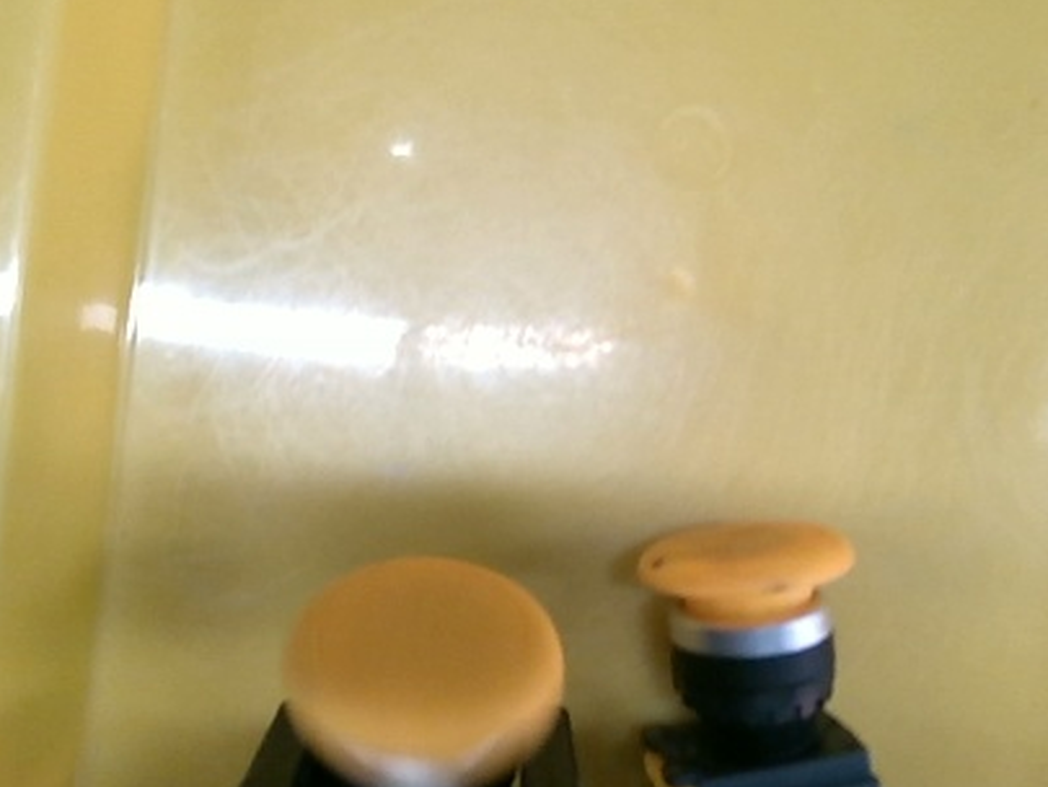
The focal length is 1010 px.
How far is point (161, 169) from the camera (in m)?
0.195
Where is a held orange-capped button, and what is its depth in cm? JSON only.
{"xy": [425, 674], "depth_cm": 13.6}
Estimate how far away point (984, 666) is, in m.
0.208
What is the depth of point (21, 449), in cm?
17.4
